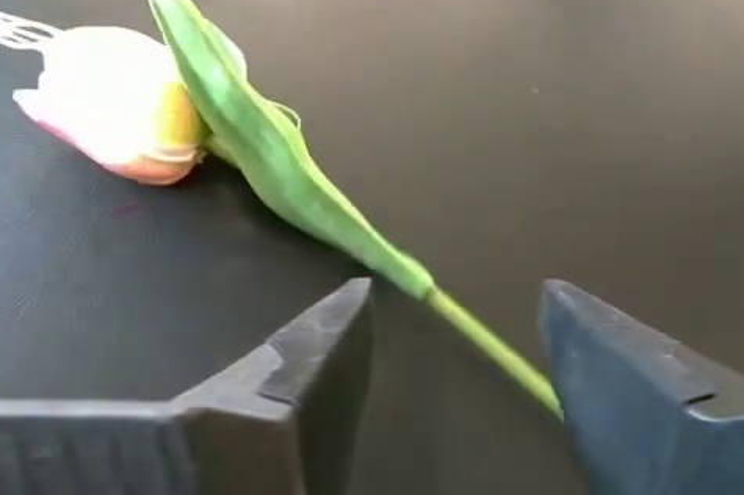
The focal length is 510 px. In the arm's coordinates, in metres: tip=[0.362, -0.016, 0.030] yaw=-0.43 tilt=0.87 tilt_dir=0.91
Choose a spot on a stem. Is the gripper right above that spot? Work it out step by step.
Stem: at (442, 304)
Going straight down, the gripper lands at: (414, 350)
Offset right in the image ≈ 0.006 m
Offset up in the image ≈ 0.011 m
Image right, in the arm's axes = (cos(yaw), sin(yaw)) = (cos(-0.43), sin(-0.43)) = (0.909, -0.417)
Image up, in the arm's axes = (-sin(yaw), cos(yaw)) = (0.417, 0.909)
Move = offset right * image right + offset up * image up = 0.006 * (0.909, -0.417) + 0.011 * (0.417, 0.909) = (0.010, 0.007) m
New position = tip + move = (0.362, -0.016) + (0.010, 0.007) = (0.372, -0.009) m
Length of the move = sqrt(0.010^2 + 0.007^2) = 0.012 m
Lined up (within 0.02 m)? 0.012 < 0.02, so yes
